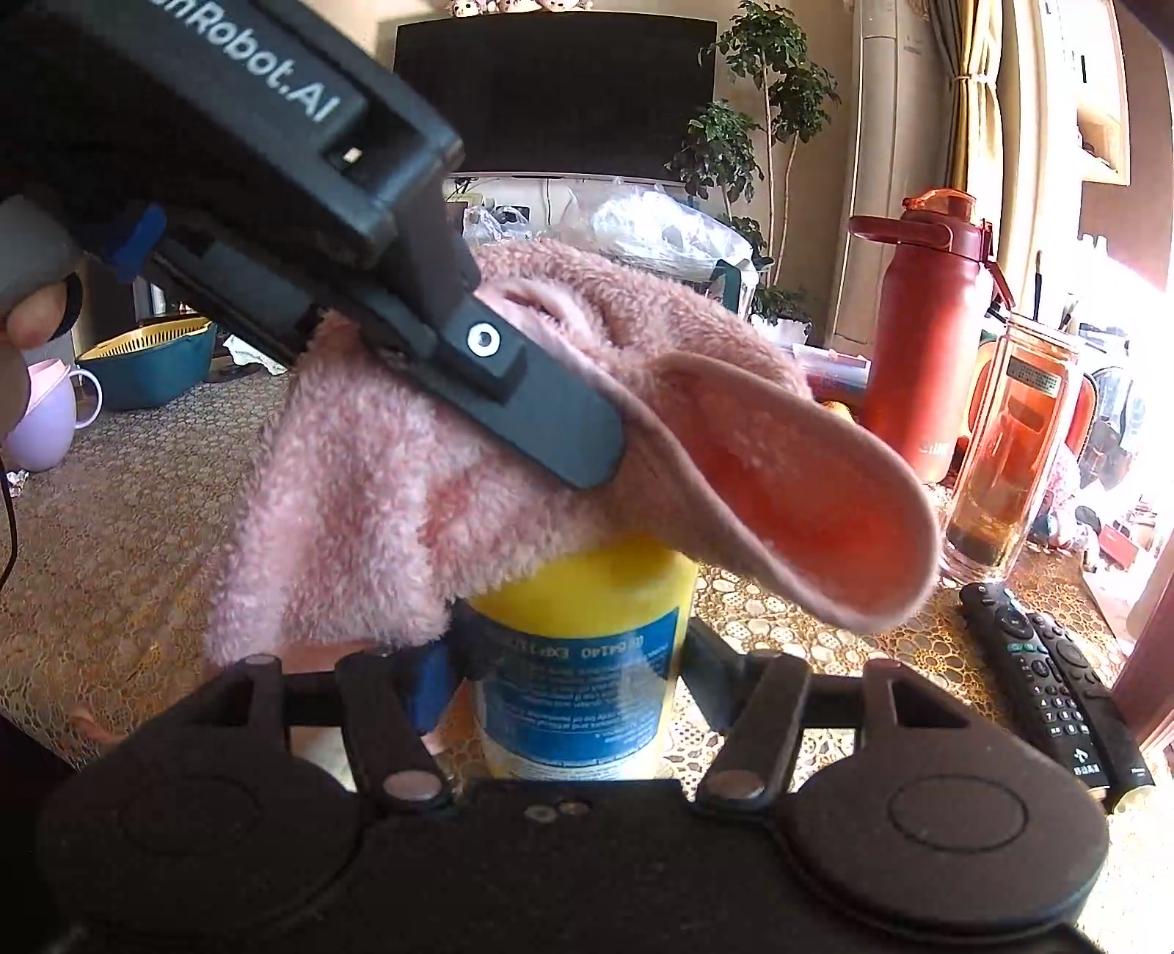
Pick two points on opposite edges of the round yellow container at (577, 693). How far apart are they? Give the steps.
Actual size ≈ 4.0 cm
Opposite edges: (494, 663), (678, 657)
Size in the image = √((678 − 494)² + (663 − 657)²) = 184 px
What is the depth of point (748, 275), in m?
0.51
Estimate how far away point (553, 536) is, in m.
0.11
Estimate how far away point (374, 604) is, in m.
0.10
